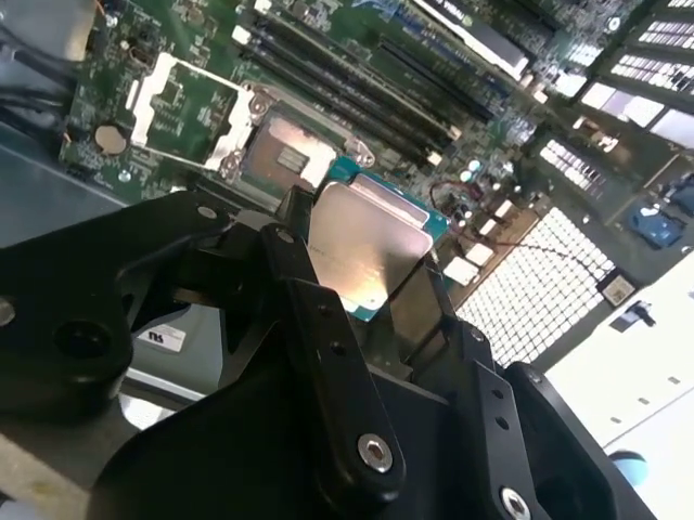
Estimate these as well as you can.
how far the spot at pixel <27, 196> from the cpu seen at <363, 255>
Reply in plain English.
roughly 0.251 metres
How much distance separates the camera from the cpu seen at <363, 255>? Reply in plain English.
That's 0.147 metres.
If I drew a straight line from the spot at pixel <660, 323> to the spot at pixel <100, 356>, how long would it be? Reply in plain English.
Around 0.508 metres, point to point.
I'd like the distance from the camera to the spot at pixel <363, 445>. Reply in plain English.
0.062 metres from the camera.
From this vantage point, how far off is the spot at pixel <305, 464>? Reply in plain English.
The camera is 0.065 metres from the spot at pixel <305, 464>.
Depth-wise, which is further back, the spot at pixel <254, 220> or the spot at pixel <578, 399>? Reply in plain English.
The spot at pixel <578, 399> is farther.
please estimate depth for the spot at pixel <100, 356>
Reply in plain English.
Somewhere near 0.061 metres.
